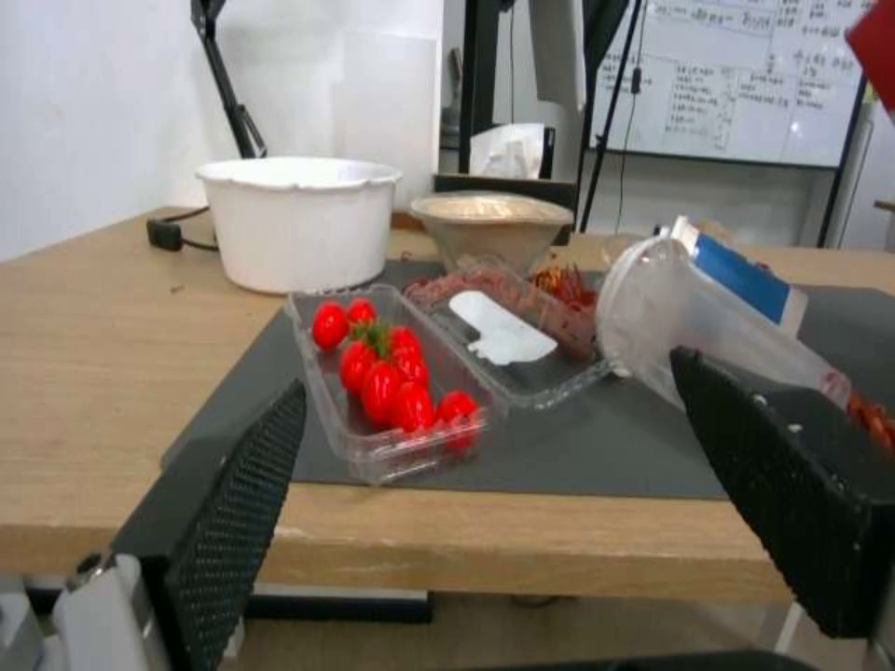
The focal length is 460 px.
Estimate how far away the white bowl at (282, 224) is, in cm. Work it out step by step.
Real size ~ 17.6 cm
Edge pixels: (216, 228), (390, 219)
Apparent size = sqrt((390 - 216)**2 + (228 - 219)**2) = 174 px
Depth = focal length * real size / apparent size = 460 * 17.6 / 174 = 46.5 cm
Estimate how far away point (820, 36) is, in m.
2.39
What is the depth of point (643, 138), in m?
2.49
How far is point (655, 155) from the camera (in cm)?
253.4
